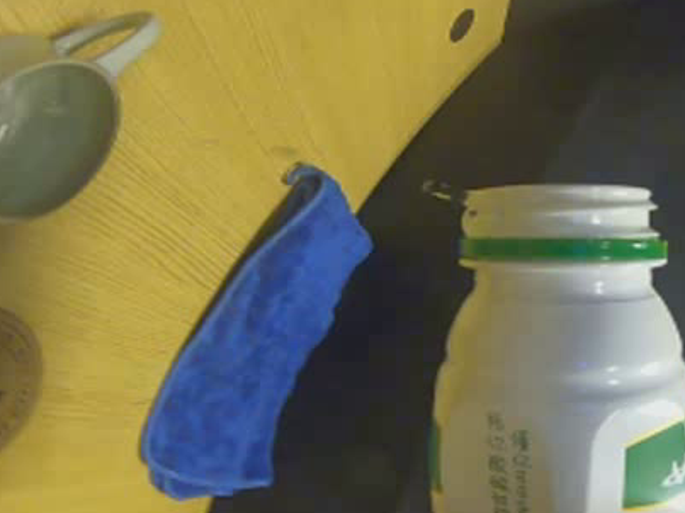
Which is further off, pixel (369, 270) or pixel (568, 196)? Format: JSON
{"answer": "pixel (369, 270)"}
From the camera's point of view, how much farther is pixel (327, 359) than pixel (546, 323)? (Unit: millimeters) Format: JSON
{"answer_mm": 456}
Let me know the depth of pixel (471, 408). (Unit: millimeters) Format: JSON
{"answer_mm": 85}
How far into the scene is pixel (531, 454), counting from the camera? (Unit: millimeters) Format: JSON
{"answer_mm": 76}
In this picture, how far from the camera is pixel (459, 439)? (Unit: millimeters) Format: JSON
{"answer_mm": 88}
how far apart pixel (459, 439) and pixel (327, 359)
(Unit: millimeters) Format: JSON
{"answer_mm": 457}
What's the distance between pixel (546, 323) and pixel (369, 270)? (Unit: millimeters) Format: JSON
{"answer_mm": 482}
